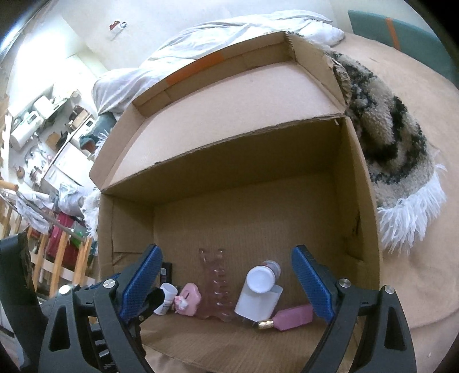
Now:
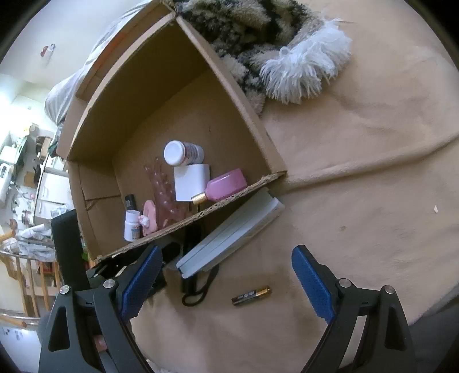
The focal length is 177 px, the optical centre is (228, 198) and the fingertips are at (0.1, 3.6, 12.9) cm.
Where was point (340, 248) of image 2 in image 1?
out of view
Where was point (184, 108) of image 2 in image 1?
[274, 209]
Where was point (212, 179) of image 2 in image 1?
[282, 309]
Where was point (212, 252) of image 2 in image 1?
out of view
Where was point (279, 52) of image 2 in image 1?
[396, 199]
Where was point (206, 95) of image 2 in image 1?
[306, 207]
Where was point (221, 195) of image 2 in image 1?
[287, 328]
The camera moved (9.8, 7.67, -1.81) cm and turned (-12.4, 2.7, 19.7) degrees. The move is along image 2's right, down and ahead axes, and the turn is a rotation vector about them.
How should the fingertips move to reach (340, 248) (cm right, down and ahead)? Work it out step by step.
In image 1: out of view, so can't triangulate
Depth ≈ 13.0 cm
Right of the camera ≈ 10.0 cm
Down from the camera ≈ 4.4 cm
Offset = (right, down, depth) − fingertips = (10.0, 4.4, 13.0) − (0.1, 3.6, 12.9) = (9.9, 0.8, 0.1) cm
Between the fingers? no
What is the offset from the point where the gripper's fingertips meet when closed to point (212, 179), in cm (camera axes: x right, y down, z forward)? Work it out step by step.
In image 1: (282, 309)
Lens distortion: too large to triangulate
Depth ≈ 18.8 cm
Right of the camera = (x − centre x) × depth ÷ focal length = (212 − 228) × 18.8 ÷ 177 = -1.7 cm
Down from the camera = (y − centre y) × depth ÷ focal length = (179 − 198) × 18.8 ÷ 177 = -2.0 cm
Offset = (right, down, depth) − fingertips = (-1.7, -2.0, 18.8) − (0.1, 3.6, 12.9) = (-1.8, -5.6, 5.9) cm
Between the fingers? no
